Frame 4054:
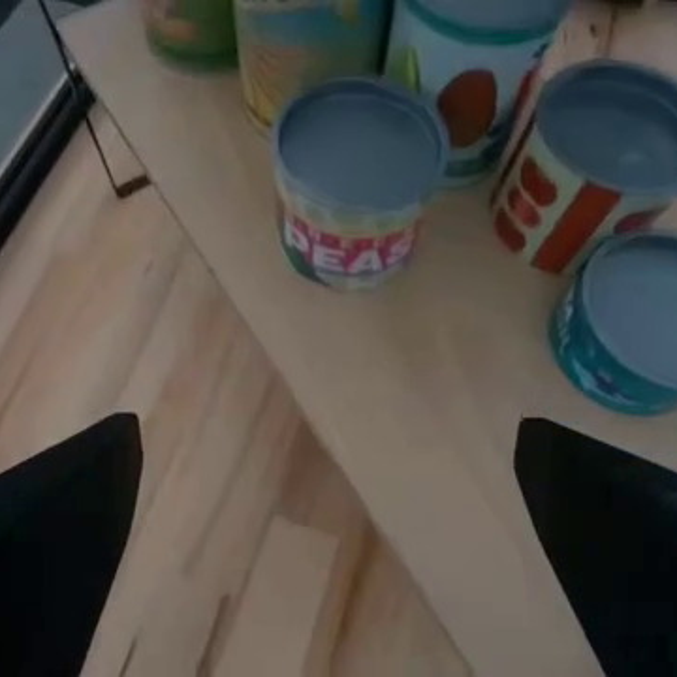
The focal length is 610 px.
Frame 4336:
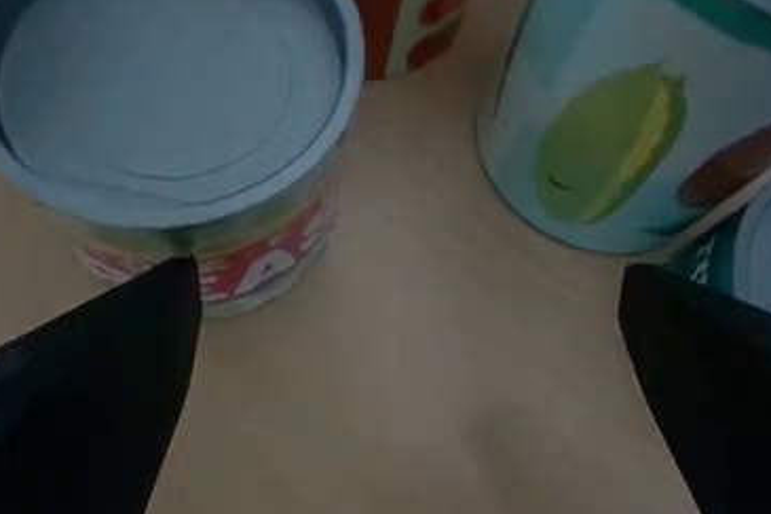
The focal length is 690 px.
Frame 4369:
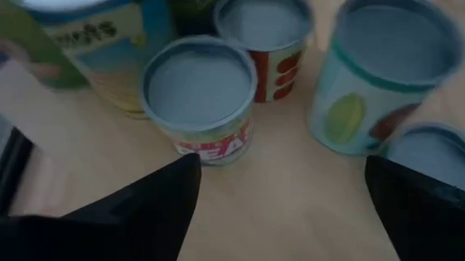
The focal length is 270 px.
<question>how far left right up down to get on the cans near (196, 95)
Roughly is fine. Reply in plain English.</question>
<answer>That's 4 centimeters to the left and 2 centimeters up.</answer>
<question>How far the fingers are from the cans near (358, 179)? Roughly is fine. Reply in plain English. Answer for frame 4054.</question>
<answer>About 13 centimeters.</answer>
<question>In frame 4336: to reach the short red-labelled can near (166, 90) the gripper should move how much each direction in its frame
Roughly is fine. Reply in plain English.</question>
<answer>Travel 4 centimeters to the left, 3 centimeters up and 1 centimeter forward.</answer>
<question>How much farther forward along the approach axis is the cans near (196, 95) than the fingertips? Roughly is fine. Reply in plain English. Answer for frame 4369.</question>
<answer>Around 4 centimeters to go.</answer>
